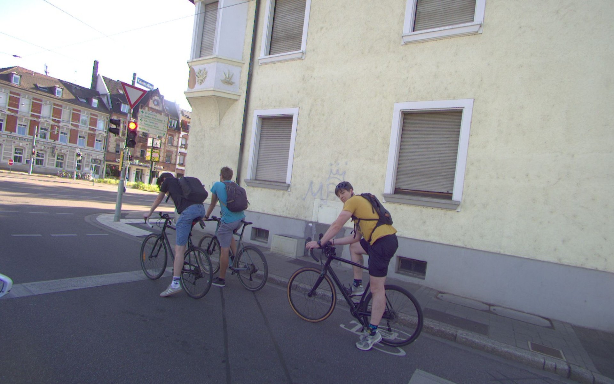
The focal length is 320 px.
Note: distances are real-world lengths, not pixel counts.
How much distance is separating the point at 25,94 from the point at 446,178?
5936 cm

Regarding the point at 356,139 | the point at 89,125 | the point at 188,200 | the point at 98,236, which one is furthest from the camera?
the point at 89,125

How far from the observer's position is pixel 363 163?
714 cm

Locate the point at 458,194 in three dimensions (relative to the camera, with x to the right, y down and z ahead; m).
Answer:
(2.90, -0.11, 6.09)

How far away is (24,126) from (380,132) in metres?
57.8

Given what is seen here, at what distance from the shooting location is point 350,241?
402 centimetres

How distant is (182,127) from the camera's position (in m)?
67.3

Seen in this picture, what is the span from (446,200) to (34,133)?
59322 millimetres

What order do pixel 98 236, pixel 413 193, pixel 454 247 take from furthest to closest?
1. pixel 98 236
2. pixel 413 193
3. pixel 454 247

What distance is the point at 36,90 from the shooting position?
46029mm

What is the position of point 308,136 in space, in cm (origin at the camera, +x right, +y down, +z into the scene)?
(1, -154, 791)

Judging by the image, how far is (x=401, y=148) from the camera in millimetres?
6838

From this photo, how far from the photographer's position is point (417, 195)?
6666 mm

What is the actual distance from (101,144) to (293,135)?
191 ft

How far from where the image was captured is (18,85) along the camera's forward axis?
4427 centimetres

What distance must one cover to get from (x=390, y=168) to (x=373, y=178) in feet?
1.44

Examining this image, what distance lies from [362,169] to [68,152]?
58361 mm

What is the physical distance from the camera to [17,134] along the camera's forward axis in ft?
146

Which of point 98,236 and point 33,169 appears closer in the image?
point 98,236

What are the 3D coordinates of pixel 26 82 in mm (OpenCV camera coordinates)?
(-41196, -16629, 46118)

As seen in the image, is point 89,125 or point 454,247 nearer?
point 454,247

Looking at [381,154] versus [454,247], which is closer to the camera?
[454,247]

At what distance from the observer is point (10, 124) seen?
4381 cm
